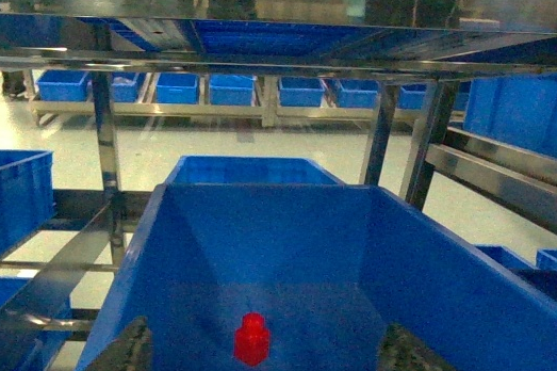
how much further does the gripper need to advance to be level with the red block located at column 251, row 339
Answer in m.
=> 0.293
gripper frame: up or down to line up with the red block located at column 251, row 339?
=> down
